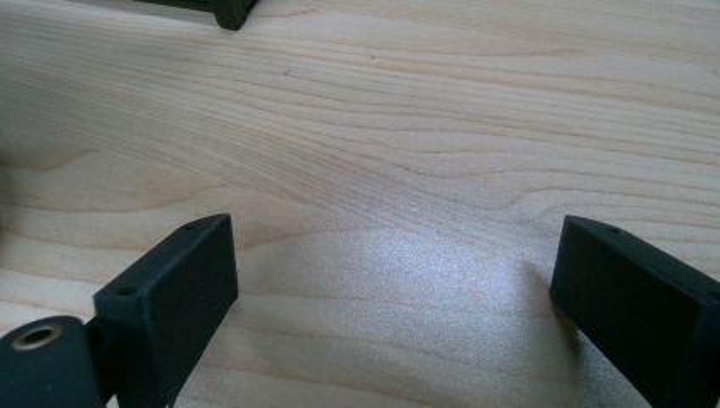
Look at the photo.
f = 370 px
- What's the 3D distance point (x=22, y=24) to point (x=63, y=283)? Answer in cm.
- 13.3 centimetres.
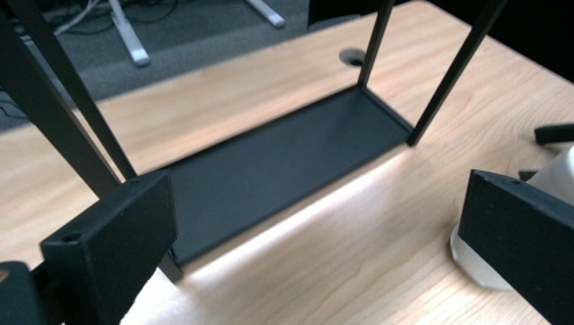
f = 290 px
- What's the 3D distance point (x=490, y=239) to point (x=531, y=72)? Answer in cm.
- 56.5 centimetres.
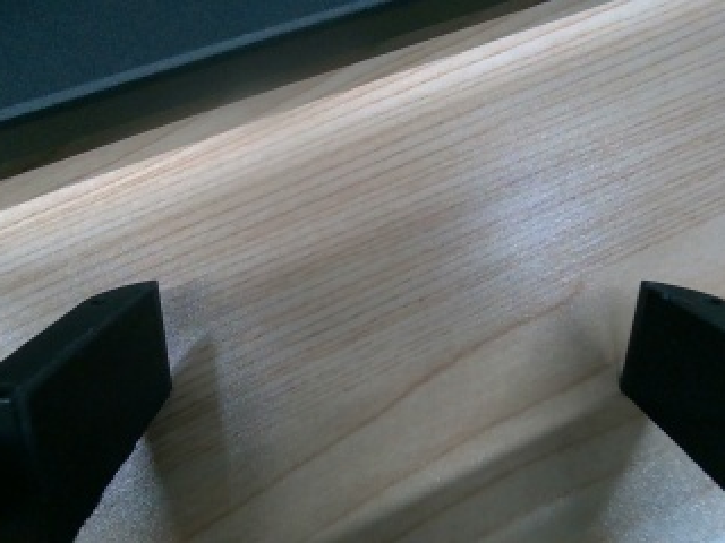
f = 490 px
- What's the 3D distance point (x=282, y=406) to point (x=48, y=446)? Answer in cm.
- 6.8 centimetres.
